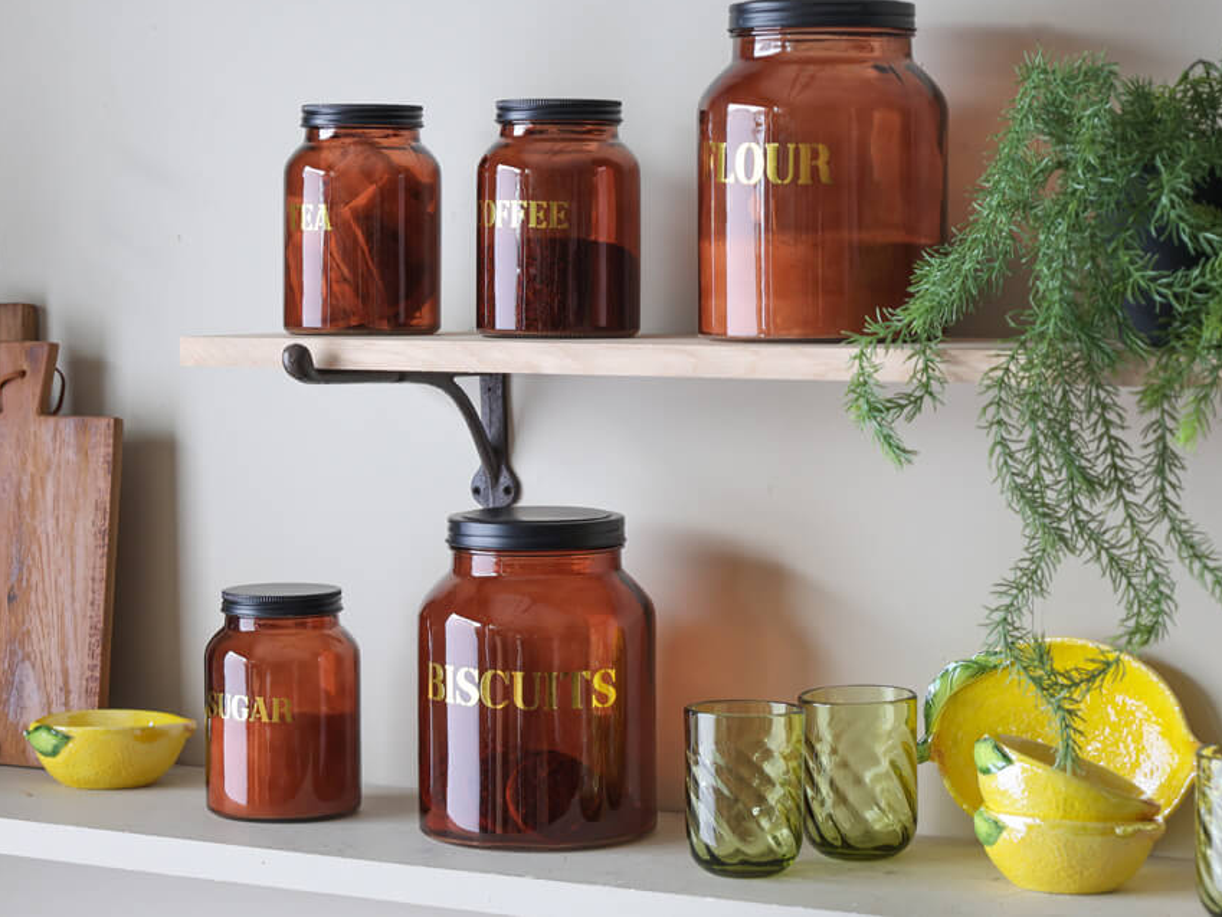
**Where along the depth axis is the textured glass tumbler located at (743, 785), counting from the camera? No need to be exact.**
The distance between the lens and the textured glass tumbler located at (743, 785) is 6 ft.

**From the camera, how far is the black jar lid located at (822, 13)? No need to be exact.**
Seen from the camera, the black jar lid located at (822, 13) lies at a depth of 5 ft.

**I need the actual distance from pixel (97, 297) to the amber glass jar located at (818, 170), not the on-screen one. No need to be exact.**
The 3D distance between pixel (97, 297) and the amber glass jar located at (818, 170) comes to 2 ft.

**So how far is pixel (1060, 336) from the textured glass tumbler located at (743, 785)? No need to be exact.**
A string stretched from pixel (1060, 336) to the textured glass tumbler located at (743, 785) would measure 1 ft.

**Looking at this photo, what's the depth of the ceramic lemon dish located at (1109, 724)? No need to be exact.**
The ceramic lemon dish located at (1109, 724) is at a depth of 6 ft.

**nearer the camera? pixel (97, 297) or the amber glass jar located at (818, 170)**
Looking at pixel (97, 297) and the amber glass jar located at (818, 170), what sits nearer the lens is the amber glass jar located at (818, 170).

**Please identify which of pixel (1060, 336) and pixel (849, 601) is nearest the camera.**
For pixel (1060, 336) versus pixel (849, 601), closer to the camera is pixel (1060, 336).

